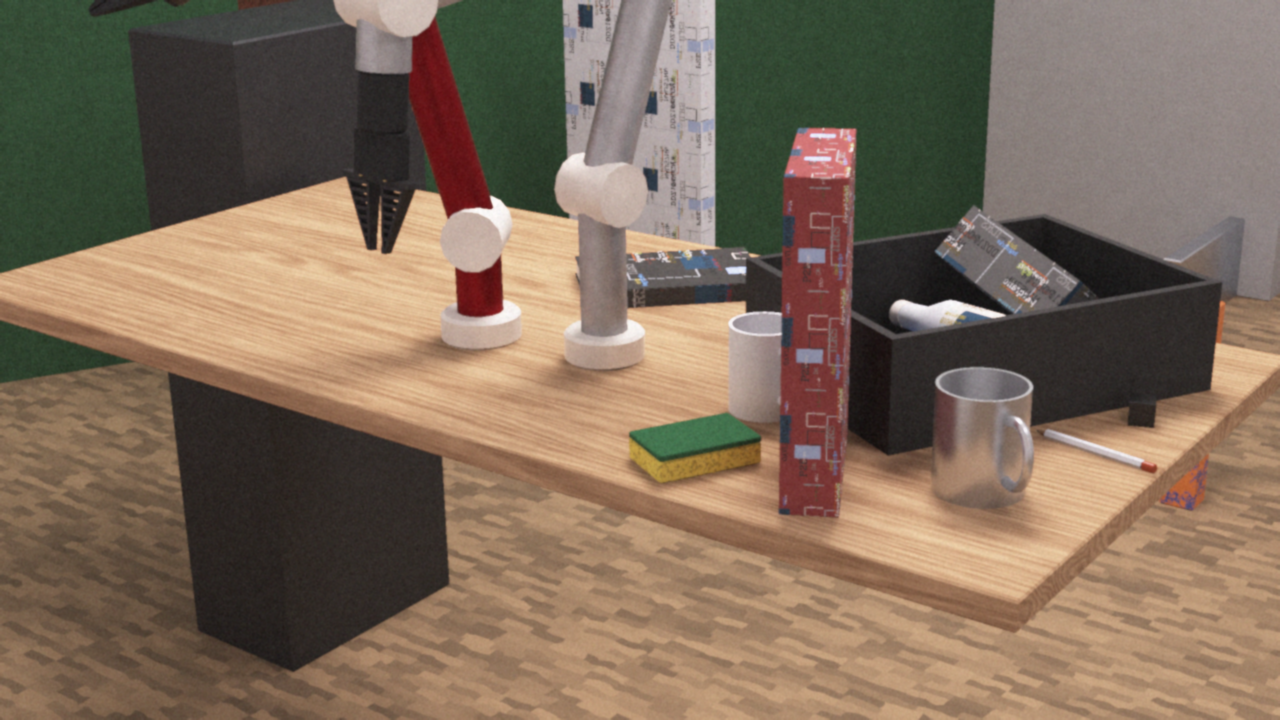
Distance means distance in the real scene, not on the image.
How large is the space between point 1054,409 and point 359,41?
0.778 meters

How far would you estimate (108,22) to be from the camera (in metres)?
4.162

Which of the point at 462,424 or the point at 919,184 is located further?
the point at 919,184

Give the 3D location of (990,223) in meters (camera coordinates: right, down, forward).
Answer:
(0.388, -0.151, 1.895)

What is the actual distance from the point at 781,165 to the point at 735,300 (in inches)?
121.28

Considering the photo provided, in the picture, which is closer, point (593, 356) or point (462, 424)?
point (462, 424)

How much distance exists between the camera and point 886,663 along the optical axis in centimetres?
295.9

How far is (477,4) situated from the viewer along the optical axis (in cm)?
456.3

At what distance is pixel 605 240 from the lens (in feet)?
6.100

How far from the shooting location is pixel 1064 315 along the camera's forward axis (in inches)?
66.95

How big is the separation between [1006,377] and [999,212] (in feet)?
12.208

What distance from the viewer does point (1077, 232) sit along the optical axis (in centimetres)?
196.4

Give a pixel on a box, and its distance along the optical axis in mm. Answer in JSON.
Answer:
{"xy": [1008, 267], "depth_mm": 1850}

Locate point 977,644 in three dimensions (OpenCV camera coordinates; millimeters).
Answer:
(595, 501, 3016)

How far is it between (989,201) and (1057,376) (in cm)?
357.9

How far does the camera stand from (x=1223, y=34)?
15.225ft

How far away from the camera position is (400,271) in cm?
225.9

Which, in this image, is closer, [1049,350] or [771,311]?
[1049,350]
